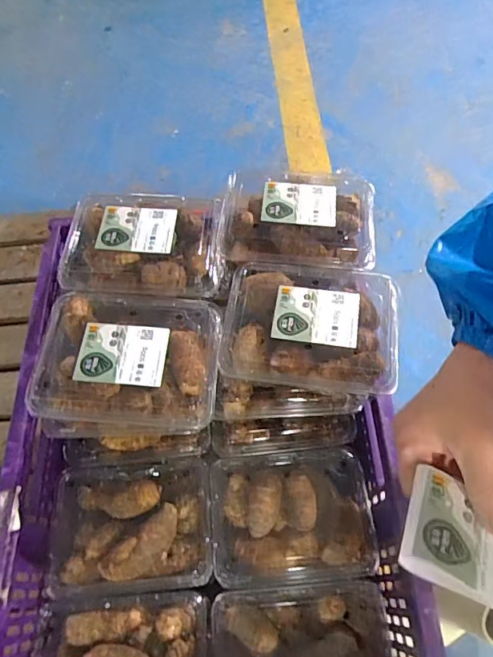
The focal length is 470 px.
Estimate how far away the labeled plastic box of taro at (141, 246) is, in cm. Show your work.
Edge pixels: (62, 252), (225, 263)
Real span ~ 17.8 cm
Span in the image = sqrt((225 - 62)**2 + (263 - 252)**2) = 163 px
Distance = focal length * real span / span in the image = 470 * 17.8 / 163 = 51.3 cm
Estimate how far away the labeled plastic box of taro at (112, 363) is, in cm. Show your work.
Edge pixels: (35, 364), (218, 364)
Real span ~ 18.2 cm
Span in the image = 218 - 35 = 183 px
Distance = focal length * real span / span in the image = 470 * 18.2 / 183 = 46.7 cm
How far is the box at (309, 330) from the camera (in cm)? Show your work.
Edge pixels: (222, 331), (398, 331)
Real span ~ 17.7 cm
Span in the image = 398 - 222 = 176 px
Distance = focal length * real span / span in the image = 470 * 17.7 / 176 = 47.3 cm
